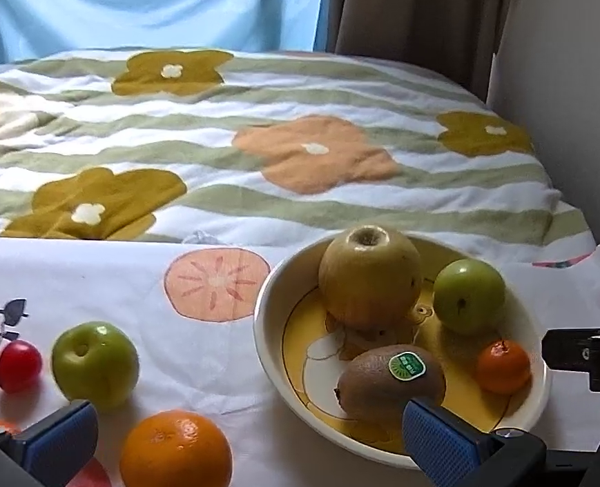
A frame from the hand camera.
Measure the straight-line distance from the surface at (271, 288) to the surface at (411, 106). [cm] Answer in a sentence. The surface at (271, 288) and the surface at (411, 106) are 90.1 centimetres apart.
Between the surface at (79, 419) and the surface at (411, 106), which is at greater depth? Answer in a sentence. Seen from the camera, of the surface at (79, 419) and the surface at (411, 106) the further one is the surface at (411, 106).
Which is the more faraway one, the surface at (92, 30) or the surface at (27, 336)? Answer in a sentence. Of the pair the surface at (92, 30) and the surface at (27, 336), the one farther out is the surface at (92, 30).
